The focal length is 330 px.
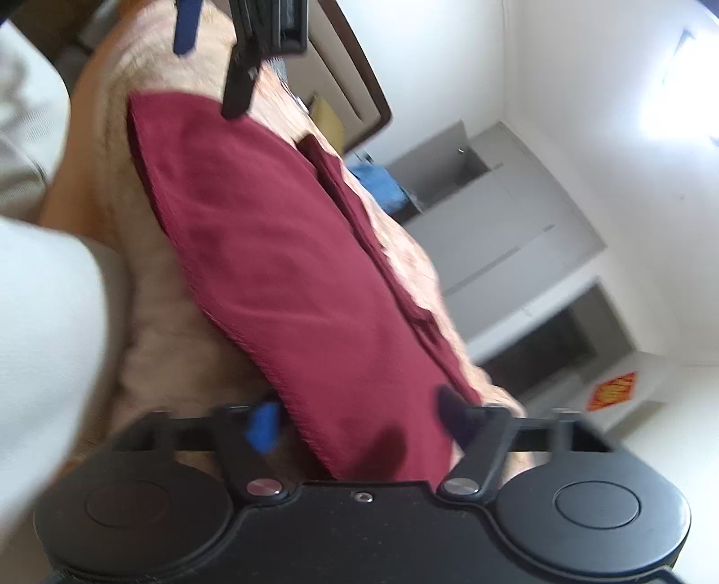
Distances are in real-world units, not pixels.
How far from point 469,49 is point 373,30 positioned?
3.178 ft

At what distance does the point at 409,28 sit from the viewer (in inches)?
68.63

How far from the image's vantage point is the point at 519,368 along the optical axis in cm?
424.0

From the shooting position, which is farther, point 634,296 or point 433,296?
point 634,296

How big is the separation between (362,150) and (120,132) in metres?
2.848

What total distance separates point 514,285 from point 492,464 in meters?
3.178

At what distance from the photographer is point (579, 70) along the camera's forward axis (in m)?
1.767

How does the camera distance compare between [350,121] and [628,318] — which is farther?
[628,318]

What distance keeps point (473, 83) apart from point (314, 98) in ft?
5.761

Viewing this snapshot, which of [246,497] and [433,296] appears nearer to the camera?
[246,497]

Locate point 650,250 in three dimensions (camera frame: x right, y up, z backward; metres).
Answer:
(2.626, 0.548, -2.209)

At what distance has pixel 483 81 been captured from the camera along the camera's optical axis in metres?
2.505

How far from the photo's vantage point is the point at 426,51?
200.1 centimetres

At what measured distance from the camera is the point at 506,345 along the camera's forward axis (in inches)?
115.49

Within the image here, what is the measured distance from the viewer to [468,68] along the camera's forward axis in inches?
90.65

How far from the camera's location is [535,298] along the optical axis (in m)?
2.848

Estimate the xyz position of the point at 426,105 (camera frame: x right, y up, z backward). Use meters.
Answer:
(0.548, 1.812, -2.543)

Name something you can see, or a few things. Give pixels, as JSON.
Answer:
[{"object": "shirt", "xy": [287, 269]}, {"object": "light sleeve", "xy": [45, 314]}]
